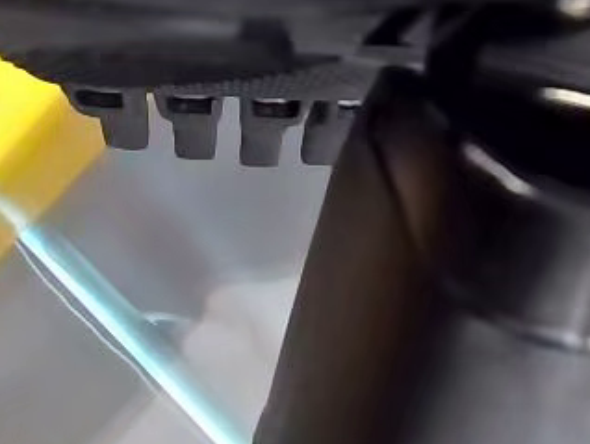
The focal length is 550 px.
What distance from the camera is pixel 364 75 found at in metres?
0.082

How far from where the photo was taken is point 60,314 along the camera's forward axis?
1.865 feet

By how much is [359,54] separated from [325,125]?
0.074 meters

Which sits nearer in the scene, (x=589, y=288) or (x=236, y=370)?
(x=589, y=288)

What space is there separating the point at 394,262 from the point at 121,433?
61.4cm

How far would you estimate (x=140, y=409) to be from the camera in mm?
590

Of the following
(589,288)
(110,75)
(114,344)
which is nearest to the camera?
(589,288)

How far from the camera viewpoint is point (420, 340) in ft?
0.180

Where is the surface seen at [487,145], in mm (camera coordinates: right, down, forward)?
(17, -7, 52)

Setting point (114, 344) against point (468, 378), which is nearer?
point (468, 378)

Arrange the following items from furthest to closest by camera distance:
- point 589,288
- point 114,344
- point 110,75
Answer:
point 114,344, point 110,75, point 589,288

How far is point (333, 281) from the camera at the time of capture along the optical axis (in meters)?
0.066

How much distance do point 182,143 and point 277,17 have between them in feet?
0.375

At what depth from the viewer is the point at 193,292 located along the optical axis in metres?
0.561

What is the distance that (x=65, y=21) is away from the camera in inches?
2.21

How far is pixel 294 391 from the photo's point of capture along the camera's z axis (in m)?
0.072

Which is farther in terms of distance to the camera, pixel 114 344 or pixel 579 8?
pixel 114 344

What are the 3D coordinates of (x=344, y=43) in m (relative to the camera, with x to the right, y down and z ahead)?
(0.006, -0.020, 0.062)

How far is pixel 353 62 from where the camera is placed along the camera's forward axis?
0.231 ft

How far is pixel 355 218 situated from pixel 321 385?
0.020 metres

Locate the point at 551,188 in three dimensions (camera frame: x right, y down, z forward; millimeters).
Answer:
(22, -3, 49)

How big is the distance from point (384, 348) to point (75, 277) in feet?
1.828

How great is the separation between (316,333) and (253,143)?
10.6cm
